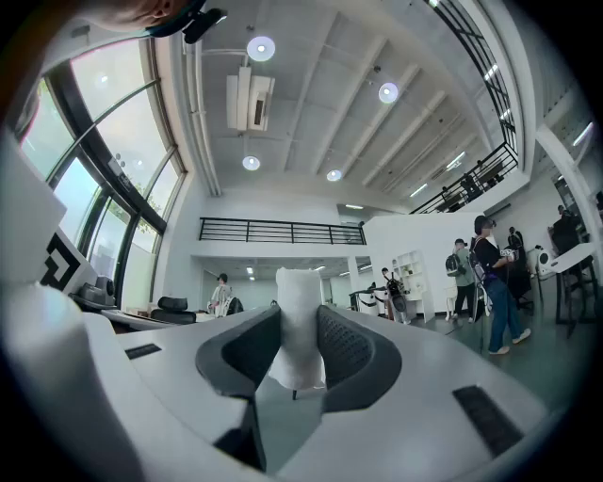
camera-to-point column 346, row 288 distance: 29.0 ft
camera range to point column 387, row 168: 18.6 ft
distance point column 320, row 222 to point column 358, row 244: 5.8 ft
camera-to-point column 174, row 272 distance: 8.5 ft
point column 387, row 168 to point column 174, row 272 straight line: 28.2 ft
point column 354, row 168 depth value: 19.2 ft
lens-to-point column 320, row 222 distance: 17.7 ft
